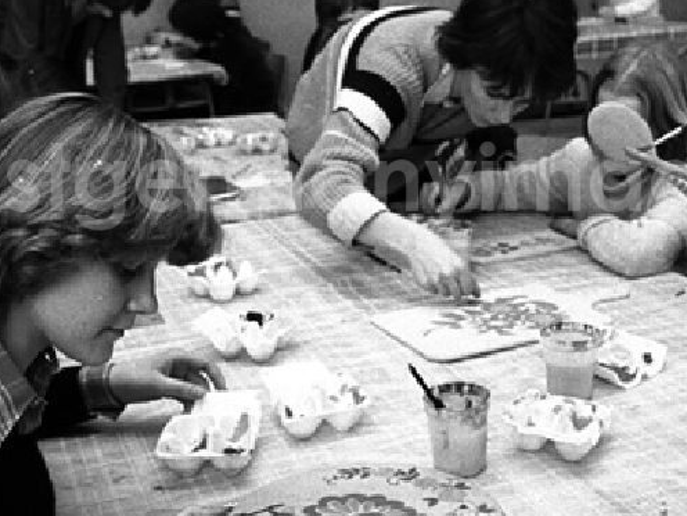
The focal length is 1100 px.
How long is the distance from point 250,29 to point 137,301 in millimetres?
5990

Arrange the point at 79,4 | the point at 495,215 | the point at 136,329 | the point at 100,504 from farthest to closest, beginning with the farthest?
the point at 79,4
the point at 495,215
the point at 136,329
the point at 100,504

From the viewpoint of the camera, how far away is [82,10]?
15.1 feet

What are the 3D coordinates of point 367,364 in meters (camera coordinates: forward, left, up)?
(2.00, -0.04, -0.19)

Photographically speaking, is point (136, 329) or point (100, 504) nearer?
point (100, 504)

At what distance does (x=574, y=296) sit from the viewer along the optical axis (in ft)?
7.57

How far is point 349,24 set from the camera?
9.01ft

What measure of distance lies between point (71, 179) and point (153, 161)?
0.34 ft

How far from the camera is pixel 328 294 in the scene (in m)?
2.37

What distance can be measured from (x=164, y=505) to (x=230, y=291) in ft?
2.79

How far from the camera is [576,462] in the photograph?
1.60m

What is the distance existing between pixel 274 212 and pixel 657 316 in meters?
1.23

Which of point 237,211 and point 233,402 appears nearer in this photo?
point 233,402

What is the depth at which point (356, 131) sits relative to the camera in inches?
99.3

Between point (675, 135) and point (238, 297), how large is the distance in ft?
3.20

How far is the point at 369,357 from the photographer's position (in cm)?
203

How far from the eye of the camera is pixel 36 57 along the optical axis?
461cm

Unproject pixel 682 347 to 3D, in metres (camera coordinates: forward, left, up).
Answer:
(2.01, -0.63, -0.17)

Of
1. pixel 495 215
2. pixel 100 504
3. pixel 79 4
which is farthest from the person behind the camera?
pixel 79 4

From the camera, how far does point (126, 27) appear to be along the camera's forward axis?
269 inches

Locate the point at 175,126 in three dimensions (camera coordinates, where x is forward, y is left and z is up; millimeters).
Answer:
(4226, 641, 501)

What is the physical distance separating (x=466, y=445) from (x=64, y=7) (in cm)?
354

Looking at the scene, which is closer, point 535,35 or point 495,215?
point 535,35
